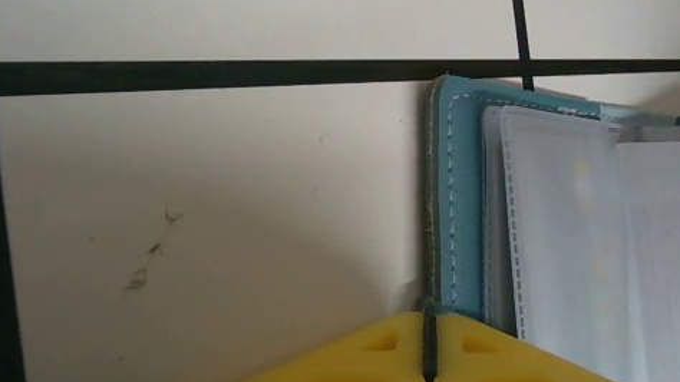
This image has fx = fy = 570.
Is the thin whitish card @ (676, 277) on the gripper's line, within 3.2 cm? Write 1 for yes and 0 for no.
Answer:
0
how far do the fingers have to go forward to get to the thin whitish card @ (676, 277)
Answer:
Approximately 0.039 m.
